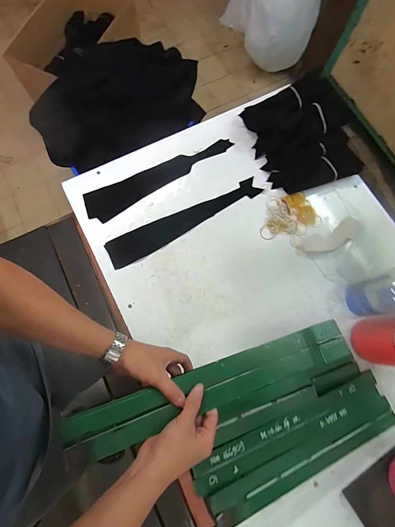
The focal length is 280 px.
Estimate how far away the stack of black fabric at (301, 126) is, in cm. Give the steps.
Endpoints: (284, 88), (321, 185)
Actual span ≈ 32.3 cm
Apparent span = √((321 - 284)² + (185 - 88)²) = 104 px
Depth = focal length · actual span / apparent span = 280 · 32.3 / 104 = 87.0 cm
